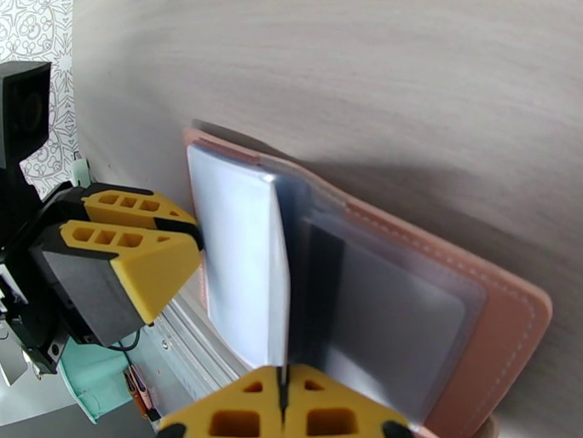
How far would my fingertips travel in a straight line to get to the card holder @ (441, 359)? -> 39 millimeters.
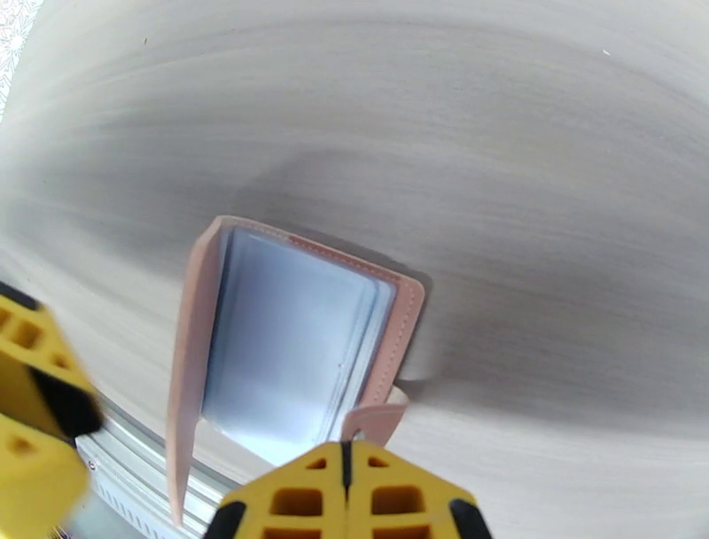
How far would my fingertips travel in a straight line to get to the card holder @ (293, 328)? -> 66 millimeters.
